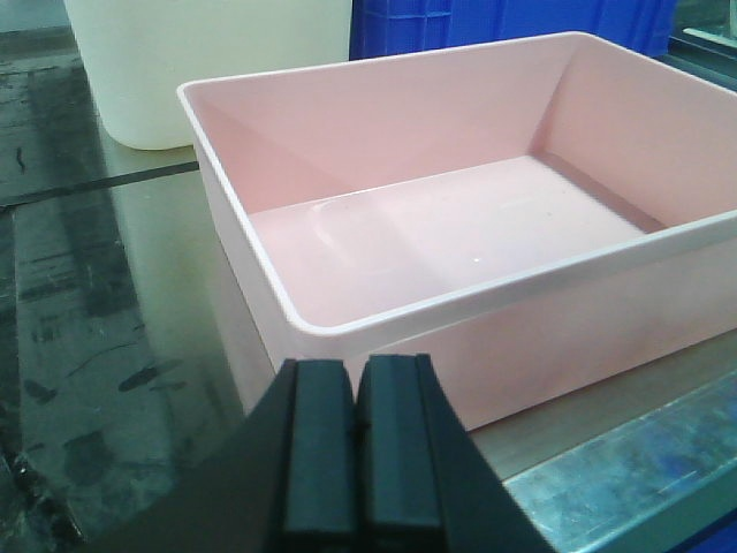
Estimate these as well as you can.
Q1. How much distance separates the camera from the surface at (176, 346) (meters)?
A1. 0.315 metres

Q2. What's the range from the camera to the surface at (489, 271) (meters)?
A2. 0.366 metres

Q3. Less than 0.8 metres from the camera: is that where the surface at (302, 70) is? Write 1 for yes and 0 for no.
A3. 1

